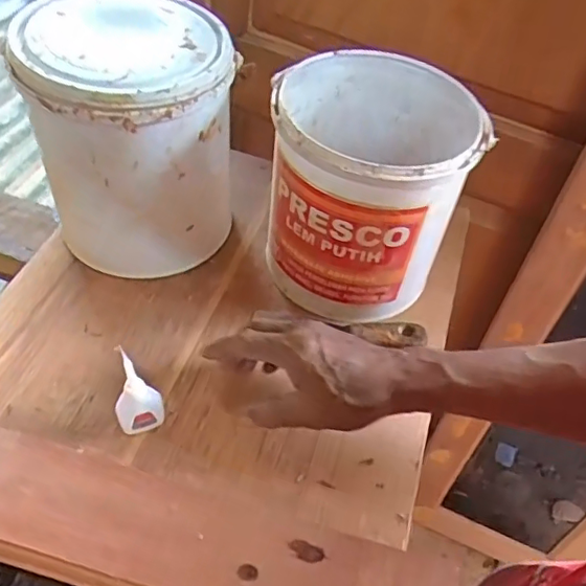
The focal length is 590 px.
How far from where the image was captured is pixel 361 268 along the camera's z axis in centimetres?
52.2

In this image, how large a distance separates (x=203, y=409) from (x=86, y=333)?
0.14m

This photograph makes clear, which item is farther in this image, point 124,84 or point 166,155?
point 166,155

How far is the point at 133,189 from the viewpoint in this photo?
517mm

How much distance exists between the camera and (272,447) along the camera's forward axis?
0.50 meters

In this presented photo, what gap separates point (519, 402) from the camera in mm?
417

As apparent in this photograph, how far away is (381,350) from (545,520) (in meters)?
1.21

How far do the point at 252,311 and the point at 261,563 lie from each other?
0.813 feet

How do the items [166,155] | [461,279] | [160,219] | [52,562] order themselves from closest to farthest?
1. [52,562]
2. [166,155]
3. [160,219]
4. [461,279]

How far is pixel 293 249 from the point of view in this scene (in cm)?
54.5

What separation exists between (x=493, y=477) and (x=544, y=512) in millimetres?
306

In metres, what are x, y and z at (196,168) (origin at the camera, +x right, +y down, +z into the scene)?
(-0.086, -0.110, 0.526)

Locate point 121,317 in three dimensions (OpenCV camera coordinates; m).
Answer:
(-0.161, 0.023, 0.563)

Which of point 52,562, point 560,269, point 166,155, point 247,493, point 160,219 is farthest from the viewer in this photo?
point 560,269

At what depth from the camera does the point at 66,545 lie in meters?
0.40

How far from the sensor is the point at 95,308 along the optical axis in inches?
22.28

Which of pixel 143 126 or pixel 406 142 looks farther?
pixel 406 142

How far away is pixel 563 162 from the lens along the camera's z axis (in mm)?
792

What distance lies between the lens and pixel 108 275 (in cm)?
59.5

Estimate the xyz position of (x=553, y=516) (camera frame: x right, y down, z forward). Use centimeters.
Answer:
(62.8, 53.9, 138.9)

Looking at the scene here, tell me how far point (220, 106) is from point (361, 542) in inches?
14.33

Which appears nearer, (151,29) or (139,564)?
(139,564)

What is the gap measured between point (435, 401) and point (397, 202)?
0.16 meters
